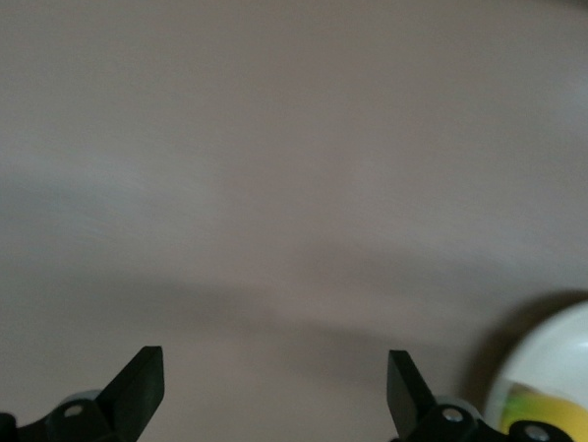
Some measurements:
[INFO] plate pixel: column 572, row 348
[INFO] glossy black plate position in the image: no glossy black plate visible
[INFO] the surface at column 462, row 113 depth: 27.5 cm
